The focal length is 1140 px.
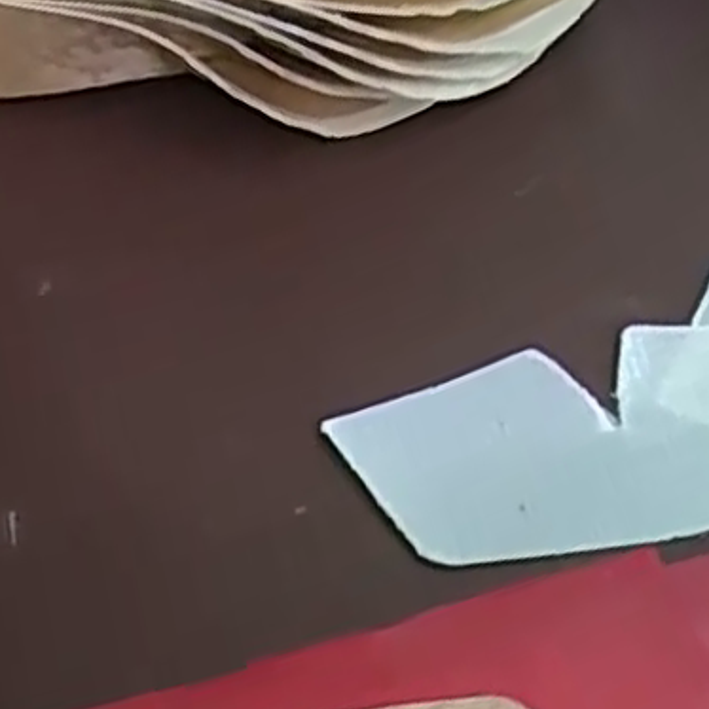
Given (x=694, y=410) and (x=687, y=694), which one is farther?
(x=694, y=410)

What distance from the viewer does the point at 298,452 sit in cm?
30.8

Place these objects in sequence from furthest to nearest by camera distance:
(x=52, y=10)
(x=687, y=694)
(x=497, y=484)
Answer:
(x=52, y=10), (x=497, y=484), (x=687, y=694)

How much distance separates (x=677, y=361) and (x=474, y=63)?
13.2 centimetres

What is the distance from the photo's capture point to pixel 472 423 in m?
0.311

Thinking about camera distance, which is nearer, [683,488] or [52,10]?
[683,488]

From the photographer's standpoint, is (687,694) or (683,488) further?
(683,488)

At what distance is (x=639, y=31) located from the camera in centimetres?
41.2

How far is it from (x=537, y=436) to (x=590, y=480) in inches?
0.70

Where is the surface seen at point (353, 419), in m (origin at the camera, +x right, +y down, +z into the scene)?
(-0.001, 0.017, 0.312)

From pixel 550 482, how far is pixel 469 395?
0.109ft

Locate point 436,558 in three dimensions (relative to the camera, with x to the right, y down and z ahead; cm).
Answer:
(2.0, 5.0, 28.7)

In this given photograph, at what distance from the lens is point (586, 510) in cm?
29.6

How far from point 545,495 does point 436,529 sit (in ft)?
0.099

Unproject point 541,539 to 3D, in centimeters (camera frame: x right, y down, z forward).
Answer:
(4.6, 4.5, 29.1)

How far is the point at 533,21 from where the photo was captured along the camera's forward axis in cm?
40.3

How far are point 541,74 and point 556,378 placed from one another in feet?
0.438

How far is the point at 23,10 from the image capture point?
345 mm

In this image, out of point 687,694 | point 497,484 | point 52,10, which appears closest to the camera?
point 687,694

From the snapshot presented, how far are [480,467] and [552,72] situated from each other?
0.167 m

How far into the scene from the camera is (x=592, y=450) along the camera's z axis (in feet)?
1.012

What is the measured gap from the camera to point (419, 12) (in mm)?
376

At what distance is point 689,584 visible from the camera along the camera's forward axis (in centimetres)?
26.0
